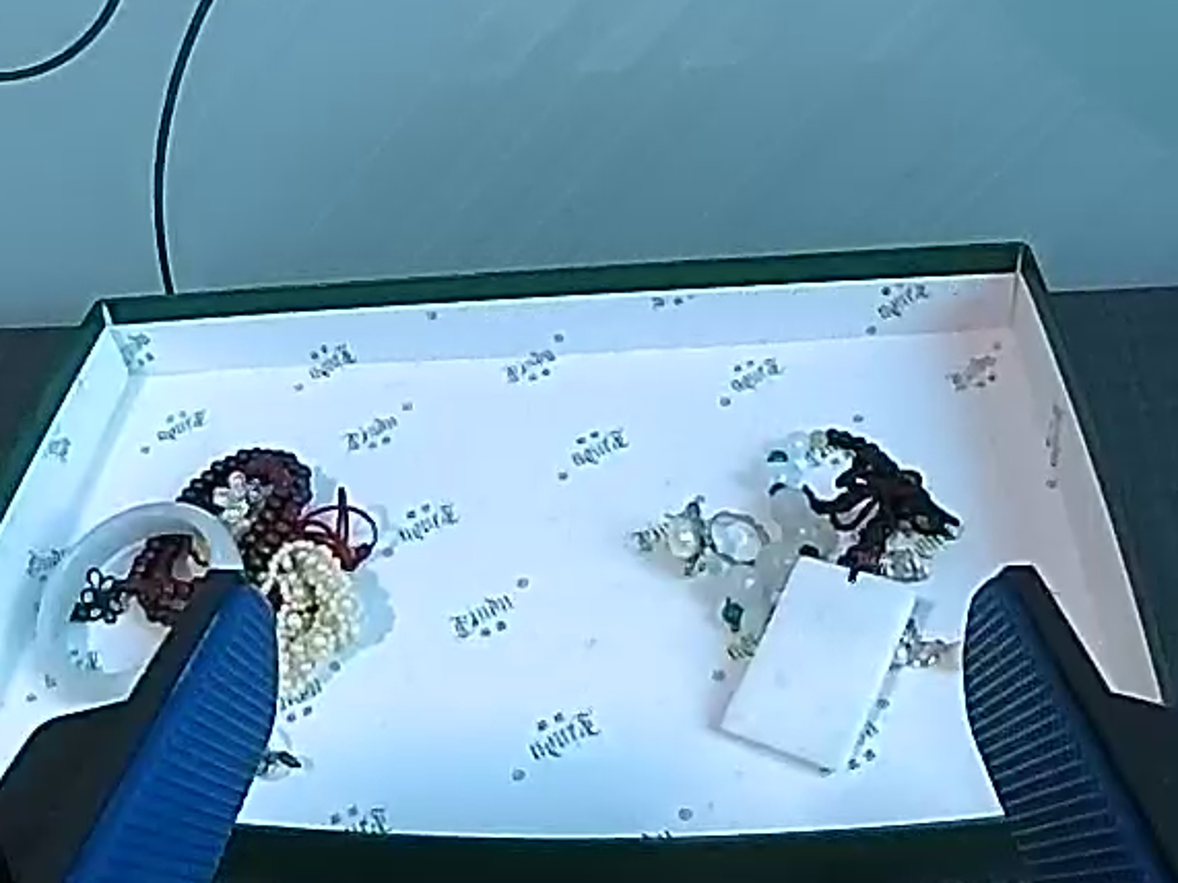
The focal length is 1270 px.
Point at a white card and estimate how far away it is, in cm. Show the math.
Position in the image: (811, 688)
Edges: (764, 635), (884, 692)
Span in pixels = sqrt((884 - 764)^2 + (692 - 635)^2) = 133 px
True span: about 3.5 cm
Depth = focal length * true span / span in pixels = 1270 * 3.5 / 133 = 33.4 cm
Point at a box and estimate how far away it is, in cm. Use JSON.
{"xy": [547, 677], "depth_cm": 33.1}
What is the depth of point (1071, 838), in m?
0.087
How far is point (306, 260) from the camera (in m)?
0.511
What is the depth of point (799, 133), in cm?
46.2
